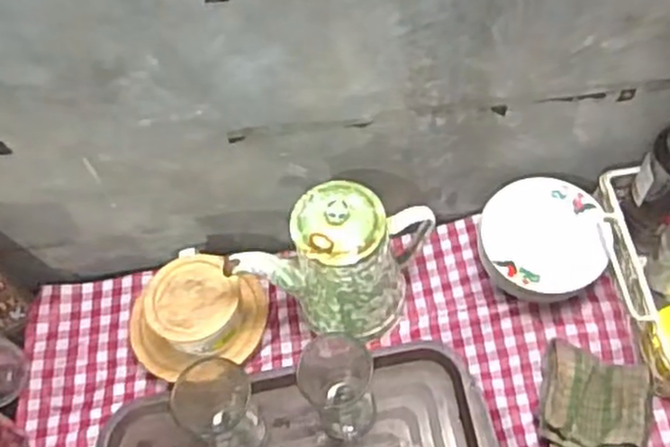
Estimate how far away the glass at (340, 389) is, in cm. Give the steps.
Edge pixels: (339, 335), (339, 443)
Physical size ≈ 11.7 cm
Apparent size = 443 - 335 = 108 px
Focal length ≈ 710 px
Distance = focal length × physical size / apparent size = 710 × 11.7 / 108 = 76.9 cm
